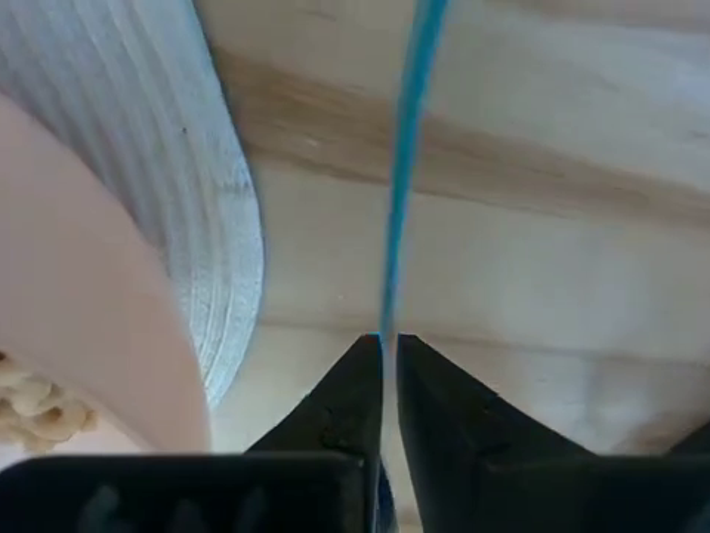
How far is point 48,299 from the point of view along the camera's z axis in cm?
10.5

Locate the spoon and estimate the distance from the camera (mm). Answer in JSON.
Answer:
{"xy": [404, 165], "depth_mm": 120}

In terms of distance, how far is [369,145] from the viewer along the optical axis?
0.115 m

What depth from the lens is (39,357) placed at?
4.20 inches

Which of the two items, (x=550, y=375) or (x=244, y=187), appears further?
(x=550, y=375)

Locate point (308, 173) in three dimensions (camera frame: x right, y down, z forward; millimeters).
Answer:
(-11, -23, 118)

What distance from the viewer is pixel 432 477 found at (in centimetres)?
7.4

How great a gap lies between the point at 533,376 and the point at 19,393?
0.171 m

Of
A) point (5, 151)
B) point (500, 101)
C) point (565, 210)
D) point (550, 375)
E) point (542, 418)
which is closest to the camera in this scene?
point (5, 151)

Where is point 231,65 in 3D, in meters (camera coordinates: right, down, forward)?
(-0.026, -0.042, 0.099)

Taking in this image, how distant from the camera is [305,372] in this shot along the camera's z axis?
6.76 inches

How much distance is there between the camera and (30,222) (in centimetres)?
9.9

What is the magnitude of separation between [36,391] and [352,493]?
0.370ft

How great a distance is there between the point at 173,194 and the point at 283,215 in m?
0.027

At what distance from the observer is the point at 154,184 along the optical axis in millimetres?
112

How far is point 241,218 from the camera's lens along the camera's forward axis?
0.122 metres

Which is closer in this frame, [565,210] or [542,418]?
[565,210]

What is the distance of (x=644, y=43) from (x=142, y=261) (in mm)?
130
